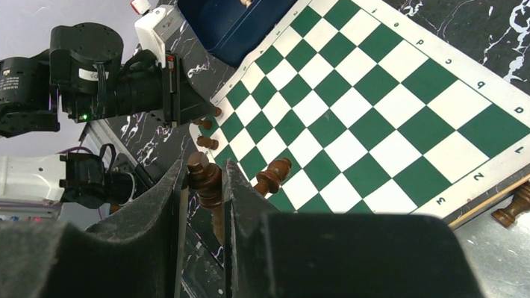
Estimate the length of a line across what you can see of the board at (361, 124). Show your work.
Actual size ≈ 34.2 cm
Endpoints: (251, 52), (479, 202)
Size in pixels = √((479 − 251)² + (202 − 52)²) = 273 px
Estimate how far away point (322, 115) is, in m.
0.402
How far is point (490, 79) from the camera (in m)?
0.296
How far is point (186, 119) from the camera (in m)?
0.460
